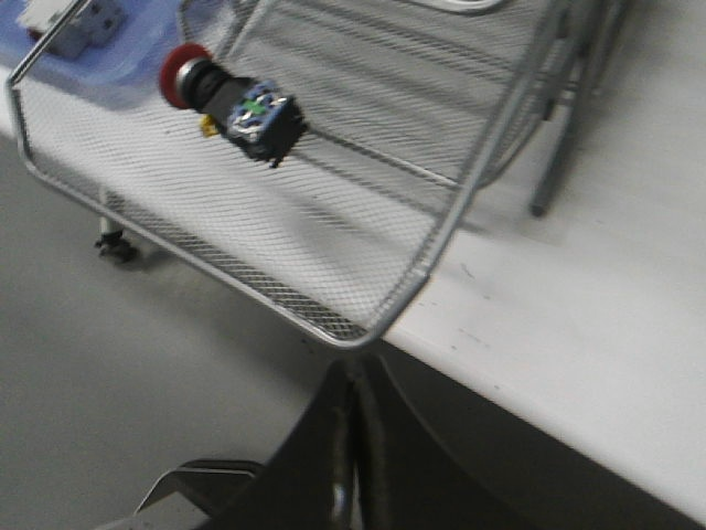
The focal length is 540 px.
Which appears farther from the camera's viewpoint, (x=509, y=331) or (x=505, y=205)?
(x=505, y=205)

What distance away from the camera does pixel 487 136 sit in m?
0.242

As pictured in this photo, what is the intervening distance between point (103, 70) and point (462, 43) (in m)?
0.312

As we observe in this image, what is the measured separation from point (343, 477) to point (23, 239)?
1539 millimetres

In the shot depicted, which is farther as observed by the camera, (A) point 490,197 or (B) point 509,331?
(A) point 490,197

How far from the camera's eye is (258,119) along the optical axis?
0.274 meters

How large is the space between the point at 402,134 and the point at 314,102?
7.6 cm

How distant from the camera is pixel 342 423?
8.4cm

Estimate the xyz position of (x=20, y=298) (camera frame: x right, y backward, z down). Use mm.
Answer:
(-781, -1301, 110)

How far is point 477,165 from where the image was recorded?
232 mm

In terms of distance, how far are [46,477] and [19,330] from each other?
0.348 metres

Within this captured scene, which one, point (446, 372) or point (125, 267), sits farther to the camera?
point (125, 267)

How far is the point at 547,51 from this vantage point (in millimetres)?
245

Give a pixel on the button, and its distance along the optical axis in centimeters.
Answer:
(231, 104), 28.0 centimeters

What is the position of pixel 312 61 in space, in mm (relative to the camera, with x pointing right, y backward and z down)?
(-30, -437, -153)

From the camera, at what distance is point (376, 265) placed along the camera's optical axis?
1.177 ft

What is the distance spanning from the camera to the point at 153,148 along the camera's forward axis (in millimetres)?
439

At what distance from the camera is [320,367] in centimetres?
109.1
